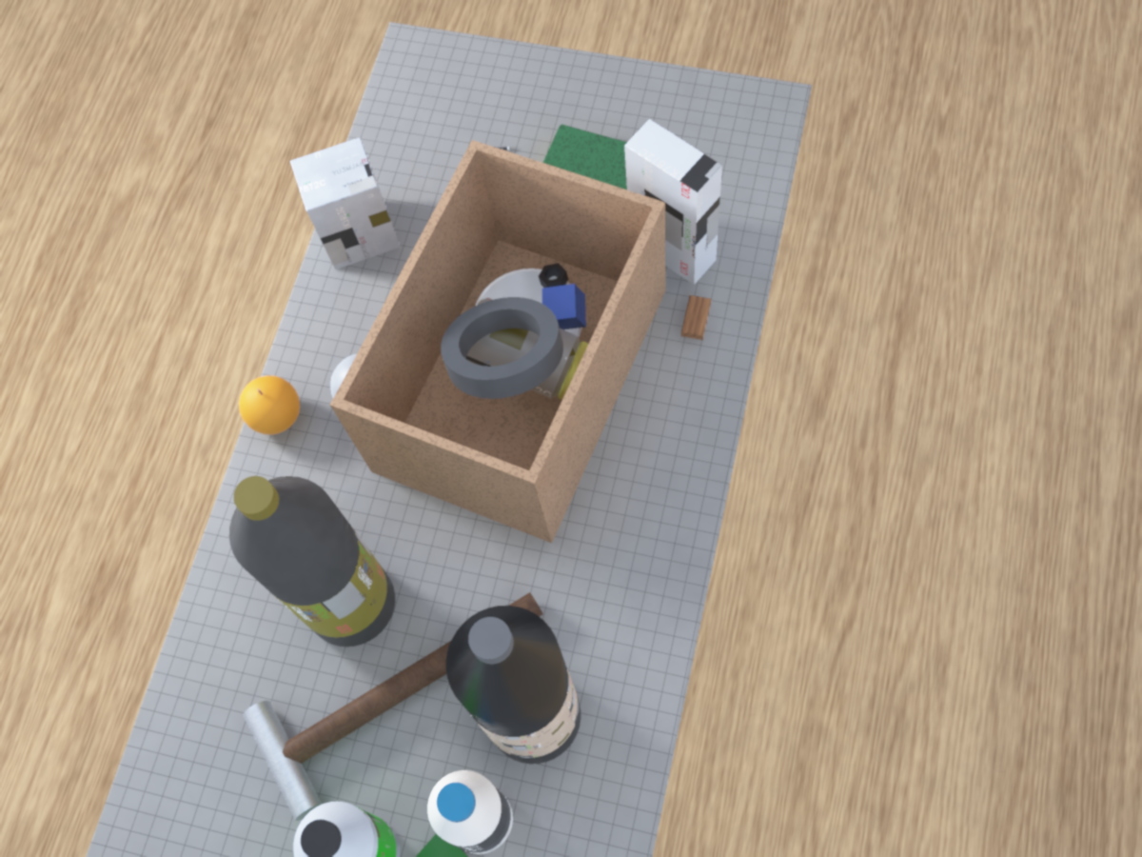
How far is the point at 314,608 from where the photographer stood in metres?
1.076

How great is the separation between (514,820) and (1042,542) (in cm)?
124.2

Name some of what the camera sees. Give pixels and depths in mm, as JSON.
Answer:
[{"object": "cube", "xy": [566, 305], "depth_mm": 1223}, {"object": "nut", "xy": [552, 272], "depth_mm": 1301}]

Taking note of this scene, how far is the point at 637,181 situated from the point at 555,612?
42.7cm

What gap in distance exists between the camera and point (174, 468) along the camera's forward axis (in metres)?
2.217

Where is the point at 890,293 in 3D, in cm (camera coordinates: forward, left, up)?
(224.7, -56.9, 24.0)

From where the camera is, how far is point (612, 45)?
2.502 metres

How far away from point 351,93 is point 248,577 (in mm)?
1503

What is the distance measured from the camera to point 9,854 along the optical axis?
1.981m

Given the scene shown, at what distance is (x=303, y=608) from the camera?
107.6 cm

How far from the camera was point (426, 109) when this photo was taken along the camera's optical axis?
4.738 ft

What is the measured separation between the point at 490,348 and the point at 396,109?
399 millimetres

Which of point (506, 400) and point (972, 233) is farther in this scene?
point (972, 233)

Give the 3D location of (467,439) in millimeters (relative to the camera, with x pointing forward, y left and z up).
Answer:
(1279, 105, -11)

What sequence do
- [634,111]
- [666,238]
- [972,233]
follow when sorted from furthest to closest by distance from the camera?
1. [972,233]
2. [634,111]
3. [666,238]

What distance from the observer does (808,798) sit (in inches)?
75.86

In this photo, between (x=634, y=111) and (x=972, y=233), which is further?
(x=972, y=233)

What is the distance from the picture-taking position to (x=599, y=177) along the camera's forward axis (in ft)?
4.456
